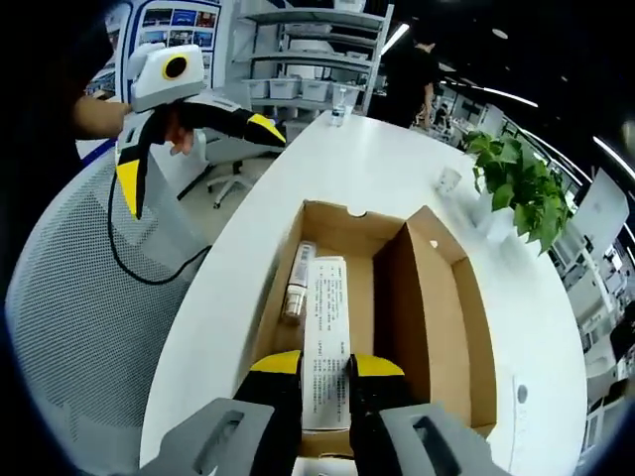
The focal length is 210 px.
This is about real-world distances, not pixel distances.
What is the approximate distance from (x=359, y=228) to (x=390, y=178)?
1.173 ft

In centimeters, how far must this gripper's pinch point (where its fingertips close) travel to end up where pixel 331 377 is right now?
2.9

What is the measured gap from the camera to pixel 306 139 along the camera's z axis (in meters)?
0.71

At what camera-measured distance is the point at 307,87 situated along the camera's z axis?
1.63 m

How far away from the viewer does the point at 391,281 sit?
11.30 inches

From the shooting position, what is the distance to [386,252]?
1.078ft

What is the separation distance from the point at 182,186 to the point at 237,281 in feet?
5.92

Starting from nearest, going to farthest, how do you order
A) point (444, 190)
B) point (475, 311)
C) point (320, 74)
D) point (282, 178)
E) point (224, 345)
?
point (224, 345)
point (475, 311)
point (282, 178)
point (444, 190)
point (320, 74)

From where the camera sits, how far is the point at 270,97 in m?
1.71

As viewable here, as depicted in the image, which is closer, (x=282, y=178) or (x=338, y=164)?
(x=282, y=178)

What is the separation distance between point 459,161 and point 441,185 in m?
0.73

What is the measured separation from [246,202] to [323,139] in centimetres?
49.9

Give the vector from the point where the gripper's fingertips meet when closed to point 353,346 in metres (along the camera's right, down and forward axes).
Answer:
(0.022, 0.060, 0.119)

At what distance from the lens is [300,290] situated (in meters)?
0.26

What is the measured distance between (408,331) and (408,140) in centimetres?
114.9

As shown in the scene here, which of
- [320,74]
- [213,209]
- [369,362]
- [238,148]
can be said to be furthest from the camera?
[320,74]

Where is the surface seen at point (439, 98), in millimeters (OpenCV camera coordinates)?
(3029, -4258, 3895)

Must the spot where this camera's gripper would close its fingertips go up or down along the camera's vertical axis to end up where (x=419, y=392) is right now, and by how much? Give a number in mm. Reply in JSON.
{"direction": "down", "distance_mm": 72}

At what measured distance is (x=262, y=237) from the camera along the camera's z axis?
0.35 meters

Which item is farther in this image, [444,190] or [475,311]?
[444,190]

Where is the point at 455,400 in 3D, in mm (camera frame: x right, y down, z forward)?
(148, 166, 164)

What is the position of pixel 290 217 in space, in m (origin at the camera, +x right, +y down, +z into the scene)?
(-0.070, -0.072, 0.391)

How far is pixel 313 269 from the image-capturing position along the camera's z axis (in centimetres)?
14.9

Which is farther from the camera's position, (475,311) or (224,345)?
(475,311)

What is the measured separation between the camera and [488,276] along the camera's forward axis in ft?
1.25

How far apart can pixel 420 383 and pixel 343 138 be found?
2.859 ft

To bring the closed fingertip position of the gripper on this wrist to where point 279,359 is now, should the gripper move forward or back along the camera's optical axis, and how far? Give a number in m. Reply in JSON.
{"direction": "back", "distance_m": 0.033}
